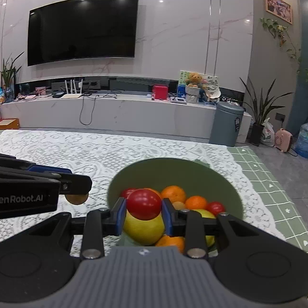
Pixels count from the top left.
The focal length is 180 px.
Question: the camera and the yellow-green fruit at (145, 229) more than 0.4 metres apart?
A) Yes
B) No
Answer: B

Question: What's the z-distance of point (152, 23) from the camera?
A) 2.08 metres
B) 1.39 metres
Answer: B

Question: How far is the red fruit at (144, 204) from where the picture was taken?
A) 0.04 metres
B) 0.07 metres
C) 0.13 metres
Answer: C

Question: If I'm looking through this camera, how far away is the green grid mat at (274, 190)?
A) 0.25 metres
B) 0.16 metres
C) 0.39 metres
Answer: C

